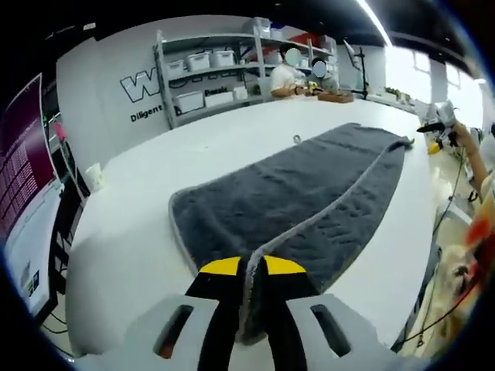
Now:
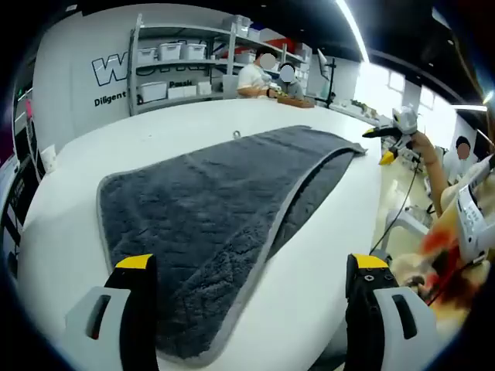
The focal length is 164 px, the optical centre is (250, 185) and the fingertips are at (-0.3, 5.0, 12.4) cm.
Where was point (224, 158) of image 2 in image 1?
[296, 165]
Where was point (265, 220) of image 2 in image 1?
[351, 223]
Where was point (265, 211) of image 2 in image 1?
[349, 214]
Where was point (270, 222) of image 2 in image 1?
[354, 225]
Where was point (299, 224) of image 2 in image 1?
[377, 223]
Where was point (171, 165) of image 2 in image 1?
[243, 175]
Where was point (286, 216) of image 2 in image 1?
[366, 217]
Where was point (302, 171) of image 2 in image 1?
[369, 172]
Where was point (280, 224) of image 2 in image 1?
[362, 225]
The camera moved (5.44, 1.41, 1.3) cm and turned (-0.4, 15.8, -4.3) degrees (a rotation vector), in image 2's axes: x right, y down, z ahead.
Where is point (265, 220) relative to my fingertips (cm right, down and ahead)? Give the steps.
Match in image 1: (351, 223)
Lens distortion: too large to triangulate
Estimated depth ≈ 19.1 cm
Right of the camera = (x - centre x) × depth / focal length = (265 - 250) × 19.1 / 164 = 1.7 cm
Down from the camera = (y - centre y) × depth / focal length = (220 - 185) × 19.1 / 164 = 4.1 cm
Offset = (right, down, depth) - fingertips = (1.7, 4.1, 19.1) - (-0.3, 5.0, 12.4) = (2.0, -0.9, 6.7) cm
Is that point where the fingertips would close? no
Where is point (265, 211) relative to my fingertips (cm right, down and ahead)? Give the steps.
Match in image 1: (349, 214)
Lens distortion: too large to triangulate
Estimated depth ≈ 20.7 cm
Right of the camera = (x - centre x) × depth / focal length = (265 - 250) × 20.7 / 164 = 1.9 cm
Down from the camera = (y - centre y) × depth / focal length = (211 - 185) × 20.7 / 164 = 3.3 cm
Offset = (right, down, depth) - fingertips = (1.9, 3.3, 20.7) - (-0.3, 5.0, 12.4) = (2.2, -1.7, 8.3) cm
Is that point where the fingertips would close? no
